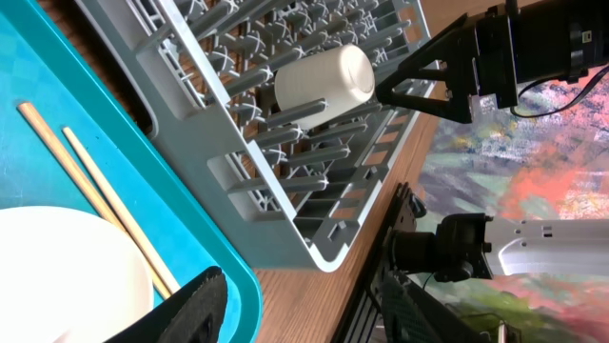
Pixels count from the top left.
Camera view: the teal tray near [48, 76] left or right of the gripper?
Pretty sure it's left.
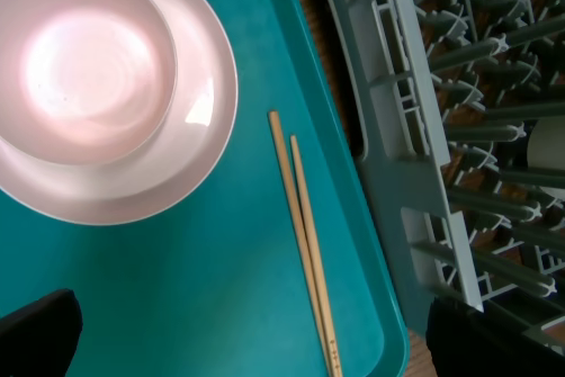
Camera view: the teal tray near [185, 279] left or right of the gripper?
Pretty sure it's left.
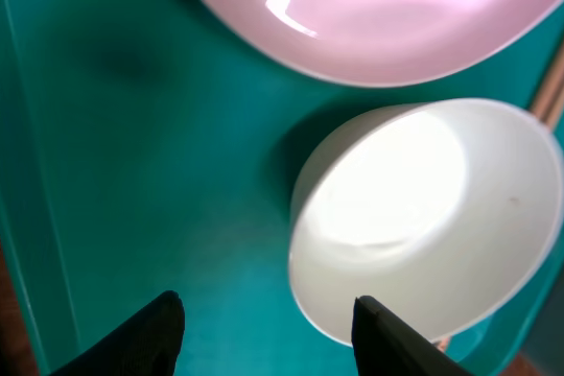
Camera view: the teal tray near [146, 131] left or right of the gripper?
Pretty sure it's left.
